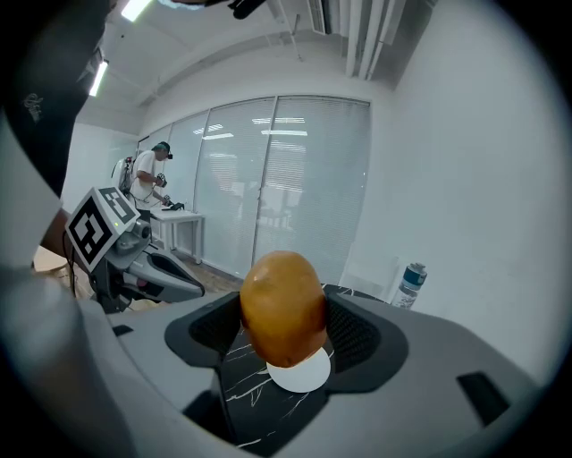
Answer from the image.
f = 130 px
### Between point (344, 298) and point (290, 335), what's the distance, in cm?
3.9 cm

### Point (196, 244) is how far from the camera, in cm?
174.7 cm

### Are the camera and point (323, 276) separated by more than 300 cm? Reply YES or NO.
NO

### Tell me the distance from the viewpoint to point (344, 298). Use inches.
2.9 in

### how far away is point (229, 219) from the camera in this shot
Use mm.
1623 mm

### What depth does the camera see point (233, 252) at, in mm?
1680 mm

